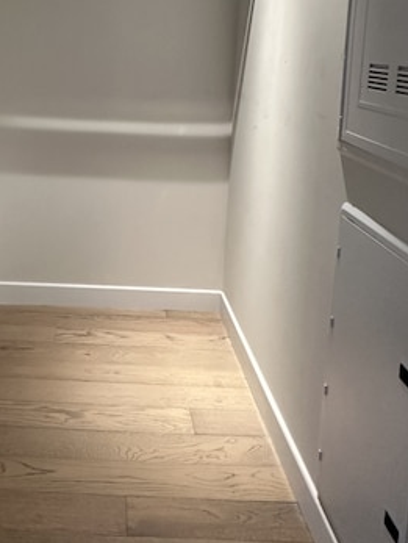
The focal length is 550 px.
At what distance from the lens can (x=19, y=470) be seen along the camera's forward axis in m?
1.86

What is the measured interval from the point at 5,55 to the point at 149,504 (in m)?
1.82

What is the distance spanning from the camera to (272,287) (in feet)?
6.86

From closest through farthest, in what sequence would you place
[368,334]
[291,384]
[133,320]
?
[368,334] → [291,384] → [133,320]

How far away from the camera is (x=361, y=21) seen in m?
1.25

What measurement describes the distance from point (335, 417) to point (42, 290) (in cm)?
164

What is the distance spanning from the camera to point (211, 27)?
2.39 metres

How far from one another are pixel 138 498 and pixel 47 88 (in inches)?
64.5

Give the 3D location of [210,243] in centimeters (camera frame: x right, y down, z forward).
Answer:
(2, -16, 283)

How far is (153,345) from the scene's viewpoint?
8.60ft

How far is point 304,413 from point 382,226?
2.51 ft

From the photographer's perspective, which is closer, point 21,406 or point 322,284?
point 322,284

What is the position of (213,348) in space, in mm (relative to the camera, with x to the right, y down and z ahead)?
(17, 297, 2657)

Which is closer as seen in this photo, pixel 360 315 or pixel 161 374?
pixel 360 315

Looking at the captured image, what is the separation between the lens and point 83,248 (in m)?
2.73

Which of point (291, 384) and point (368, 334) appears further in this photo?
point (291, 384)

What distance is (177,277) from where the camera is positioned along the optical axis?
287 cm

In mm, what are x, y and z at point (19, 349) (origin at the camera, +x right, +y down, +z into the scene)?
(-805, 321, 2444)

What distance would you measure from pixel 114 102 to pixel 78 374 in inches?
46.7

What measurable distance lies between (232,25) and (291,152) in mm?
962

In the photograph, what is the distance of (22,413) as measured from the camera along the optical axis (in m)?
2.09

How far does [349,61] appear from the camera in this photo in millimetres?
1325

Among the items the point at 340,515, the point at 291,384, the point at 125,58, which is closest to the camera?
the point at 340,515
